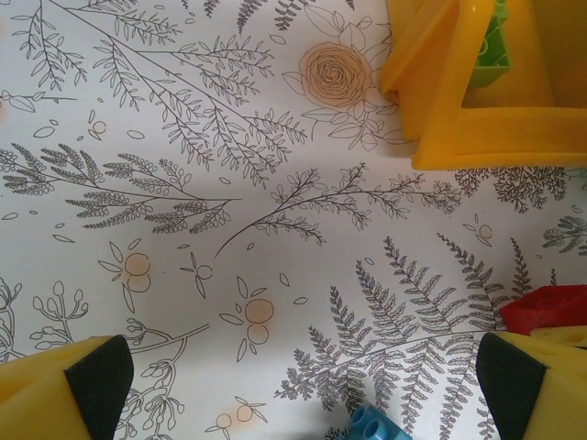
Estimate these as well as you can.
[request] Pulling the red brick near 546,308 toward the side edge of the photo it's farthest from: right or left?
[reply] left
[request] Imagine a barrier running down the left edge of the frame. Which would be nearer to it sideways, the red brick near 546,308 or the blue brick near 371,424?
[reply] the blue brick
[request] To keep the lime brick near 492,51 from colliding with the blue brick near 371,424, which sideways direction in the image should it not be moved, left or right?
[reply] left
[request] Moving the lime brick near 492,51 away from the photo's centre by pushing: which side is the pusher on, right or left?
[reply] left
